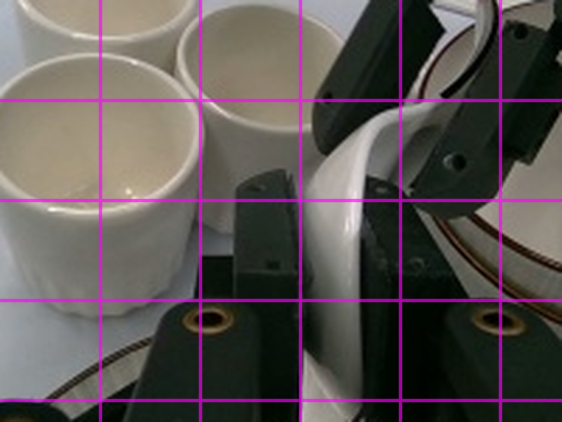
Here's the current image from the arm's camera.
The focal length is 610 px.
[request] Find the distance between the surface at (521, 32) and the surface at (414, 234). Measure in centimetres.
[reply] Around 5.4 centimeters.
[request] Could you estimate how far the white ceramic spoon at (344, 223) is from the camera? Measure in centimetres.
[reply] Around 9.1 centimeters.
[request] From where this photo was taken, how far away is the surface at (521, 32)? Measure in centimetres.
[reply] Around 11.5 centimeters.
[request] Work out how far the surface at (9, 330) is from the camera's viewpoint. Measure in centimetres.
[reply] Around 20.0 centimeters.
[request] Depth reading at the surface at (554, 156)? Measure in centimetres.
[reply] Around 22.8 centimeters.
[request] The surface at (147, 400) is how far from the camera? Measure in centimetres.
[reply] Around 6.1 centimeters.
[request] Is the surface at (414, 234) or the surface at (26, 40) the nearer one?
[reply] The surface at (414, 234).
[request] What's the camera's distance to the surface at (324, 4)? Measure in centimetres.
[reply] Around 33.9 centimeters.
